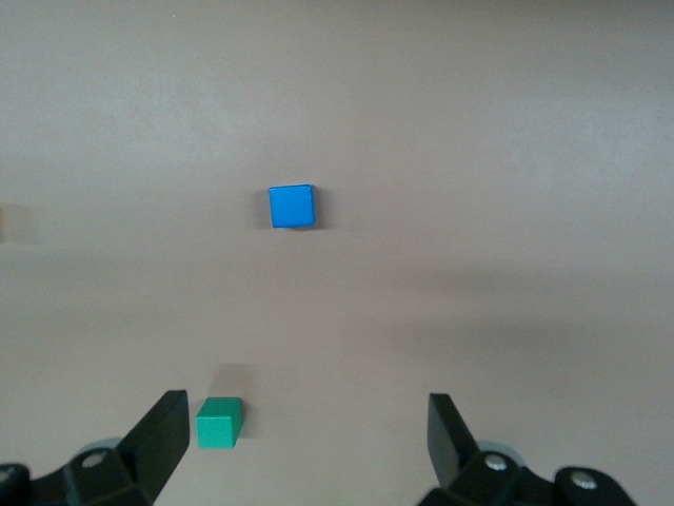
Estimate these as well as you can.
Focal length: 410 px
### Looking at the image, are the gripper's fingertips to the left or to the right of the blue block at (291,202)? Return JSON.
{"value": "right"}

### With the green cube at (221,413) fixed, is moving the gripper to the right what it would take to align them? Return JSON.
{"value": false}

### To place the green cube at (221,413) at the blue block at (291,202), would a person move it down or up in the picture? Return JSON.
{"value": "up"}

